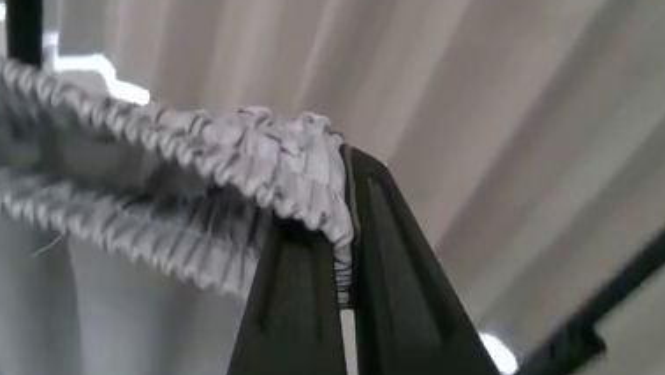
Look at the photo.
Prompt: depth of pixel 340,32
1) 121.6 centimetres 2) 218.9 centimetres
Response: 1

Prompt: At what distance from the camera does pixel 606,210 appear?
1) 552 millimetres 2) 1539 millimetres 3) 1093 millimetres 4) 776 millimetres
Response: 3

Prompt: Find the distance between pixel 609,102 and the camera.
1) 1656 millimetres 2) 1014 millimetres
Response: 2

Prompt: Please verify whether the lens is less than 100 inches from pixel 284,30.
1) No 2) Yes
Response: 2

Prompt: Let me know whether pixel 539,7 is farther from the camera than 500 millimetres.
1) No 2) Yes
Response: 2

